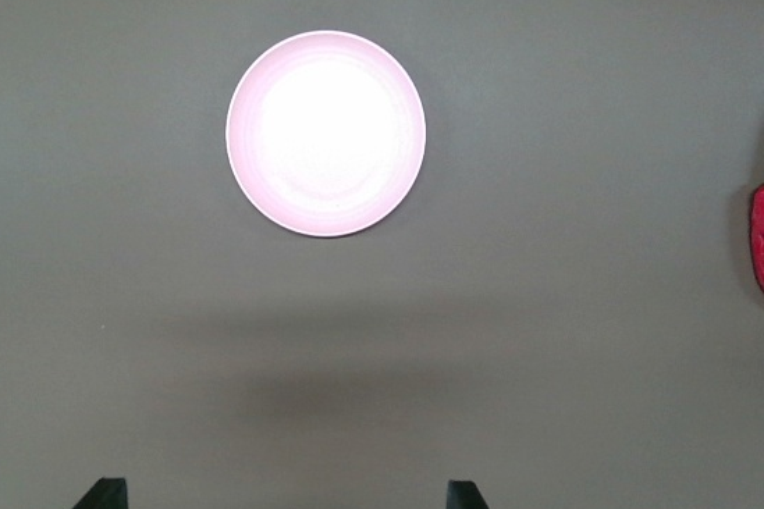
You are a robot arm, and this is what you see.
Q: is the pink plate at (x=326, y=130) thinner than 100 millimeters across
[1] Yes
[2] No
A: [2] No
